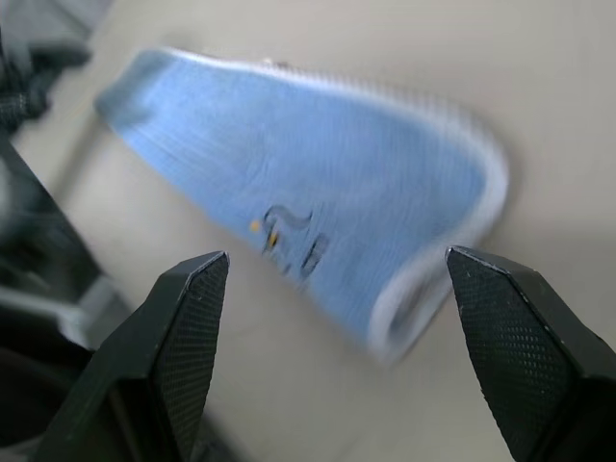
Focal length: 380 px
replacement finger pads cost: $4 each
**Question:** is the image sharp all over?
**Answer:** No, the cloth and background are blurry, while the gripper fingers look sharper.

**Question:** camera to the spot at (224, 53) distance pls
Measure in m. No need to be exact.
**Answer:** 0.34

**Question:** Ranking the spot at (314, 79) and the spot at (424, 129) by distance from the camera, which comes out farther?
**Answer:** spot at (314, 79)

**Question:** Estimate how far from the lens the spot at (503, 373) is. Measure in m. No need to be exact.
**Answer:** 0.07

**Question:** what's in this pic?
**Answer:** A blue cloth with a pale edge lies on a light surface, seen between two black gripper fingers.

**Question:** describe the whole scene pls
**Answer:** A light blue cloth with a whitish border is spread on a beige surface, with one end curled up and a small grey and yellow design on it. Two black ribbed gripper fingers come in from the bottom corners. The left side has dark, blurry things that are hard to make out.

**Question:** How much deeper does the spot at (281, 88) sit in the image than the towel near (318, 182), in m? No need to be exact.
**Answer:** 0.06

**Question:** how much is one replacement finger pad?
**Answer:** One replacement finger pad costs $4.

